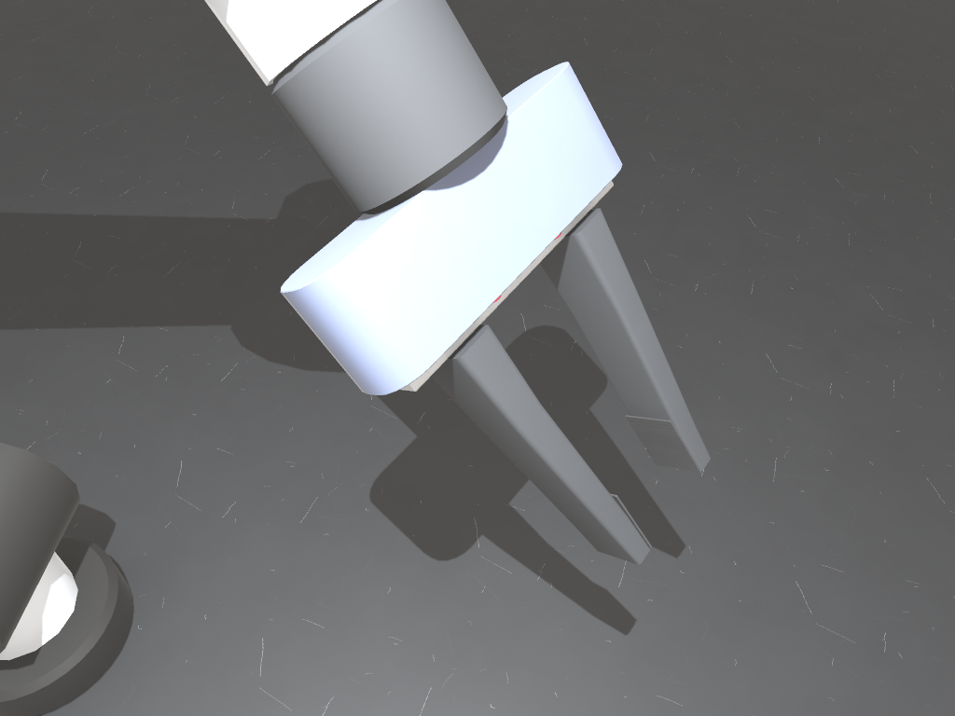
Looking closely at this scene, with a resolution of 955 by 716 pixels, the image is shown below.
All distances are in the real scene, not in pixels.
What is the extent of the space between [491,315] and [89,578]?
0.369 meters

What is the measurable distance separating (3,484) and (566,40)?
0.995m

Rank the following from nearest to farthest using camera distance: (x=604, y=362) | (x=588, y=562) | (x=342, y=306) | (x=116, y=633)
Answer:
1. (x=342, y=306)
2. (x=604, y=362)
3. (x=116, y=633)
4. (x=588, y=562)

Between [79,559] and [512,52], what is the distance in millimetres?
896

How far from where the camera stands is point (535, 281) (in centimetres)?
67.0

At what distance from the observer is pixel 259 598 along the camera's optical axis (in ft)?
1.444

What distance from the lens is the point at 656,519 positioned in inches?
19.36

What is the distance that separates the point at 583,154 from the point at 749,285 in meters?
0.495

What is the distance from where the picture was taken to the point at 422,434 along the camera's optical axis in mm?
535

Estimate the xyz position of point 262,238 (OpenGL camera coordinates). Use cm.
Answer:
(-21.5, 12.0, -69.8)

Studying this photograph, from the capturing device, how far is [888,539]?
19.25 inches

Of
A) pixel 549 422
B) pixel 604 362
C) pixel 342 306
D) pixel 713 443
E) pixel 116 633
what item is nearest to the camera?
pixel 342 306

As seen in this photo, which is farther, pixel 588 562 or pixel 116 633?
pixel 588 562

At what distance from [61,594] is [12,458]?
0.283ft

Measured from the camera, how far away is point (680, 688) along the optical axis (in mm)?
413

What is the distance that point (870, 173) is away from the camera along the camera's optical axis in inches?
32.96

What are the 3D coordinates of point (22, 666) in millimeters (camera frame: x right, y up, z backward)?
(-243, -164, -372)

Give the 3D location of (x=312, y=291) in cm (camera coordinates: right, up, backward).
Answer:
(-4.5, 1.8, -19.2)

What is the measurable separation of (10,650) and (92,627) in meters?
0.038

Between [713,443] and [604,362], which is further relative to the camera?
[713,443]

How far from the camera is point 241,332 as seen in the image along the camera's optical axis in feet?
1.983

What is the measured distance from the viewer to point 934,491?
51.9 centimetres

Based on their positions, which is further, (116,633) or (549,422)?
(116,633)
